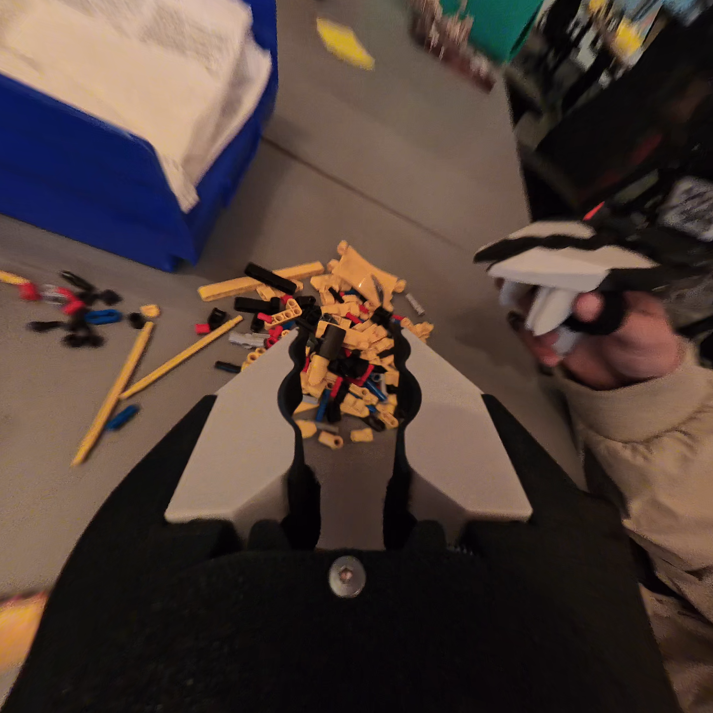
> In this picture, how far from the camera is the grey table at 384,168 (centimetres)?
39.1 centimetres
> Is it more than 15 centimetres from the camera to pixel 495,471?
No
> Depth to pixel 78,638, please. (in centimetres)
4.6 centimetres
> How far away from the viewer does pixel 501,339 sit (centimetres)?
34.5 centimetres
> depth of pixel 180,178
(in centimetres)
17.5 centimetres
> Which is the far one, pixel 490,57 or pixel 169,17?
Pixel 490,57
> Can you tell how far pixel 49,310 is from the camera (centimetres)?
18.0 centimetres
